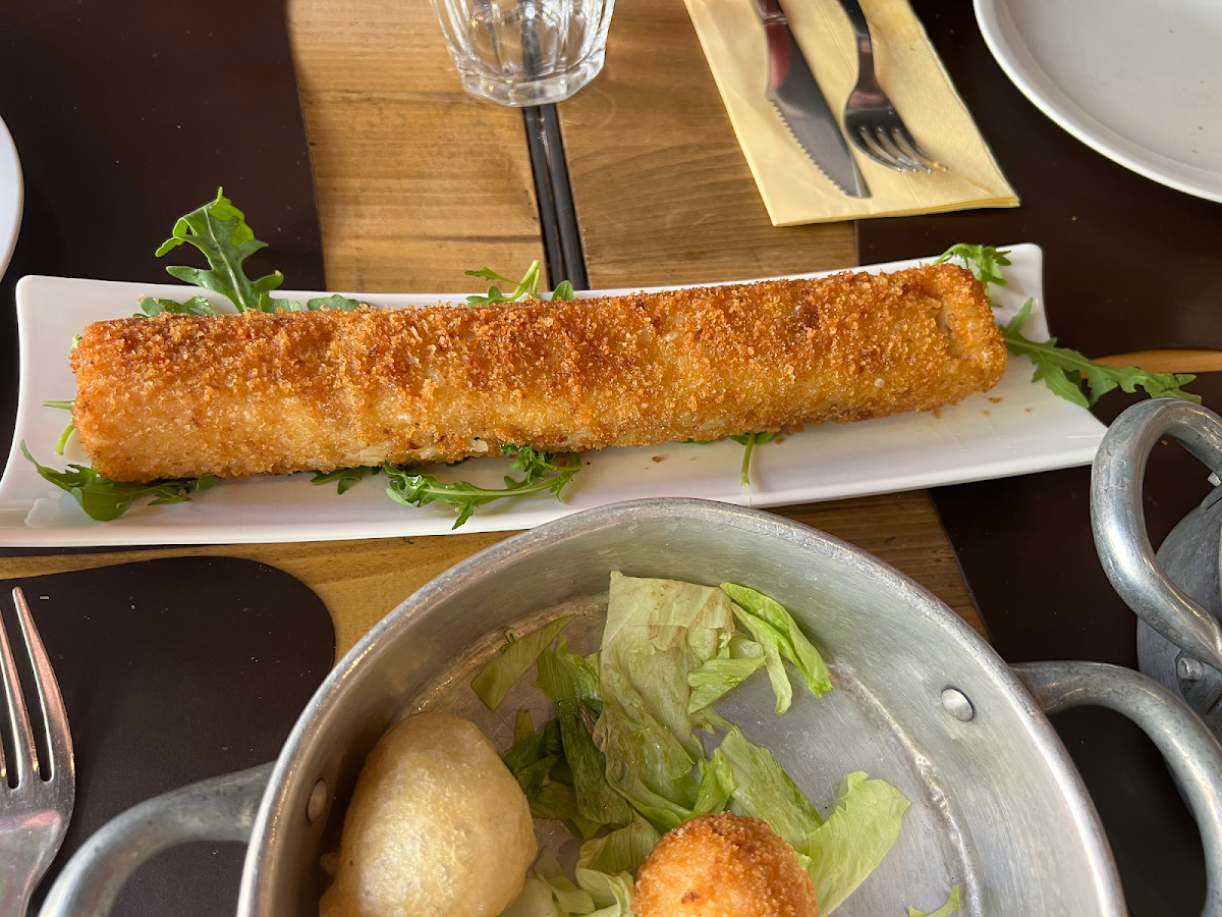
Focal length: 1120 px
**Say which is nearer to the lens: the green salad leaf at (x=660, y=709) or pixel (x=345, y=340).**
the green salad leaf at (x=660, y=709)

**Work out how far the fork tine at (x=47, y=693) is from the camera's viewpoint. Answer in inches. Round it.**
11 inches

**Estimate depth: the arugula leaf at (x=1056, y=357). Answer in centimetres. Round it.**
36 centimetres

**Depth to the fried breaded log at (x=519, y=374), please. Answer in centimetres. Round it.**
33 centimetres

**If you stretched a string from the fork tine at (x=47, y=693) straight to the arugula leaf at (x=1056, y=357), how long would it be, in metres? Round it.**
0.31 metres

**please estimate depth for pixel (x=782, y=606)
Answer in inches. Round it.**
10 inches

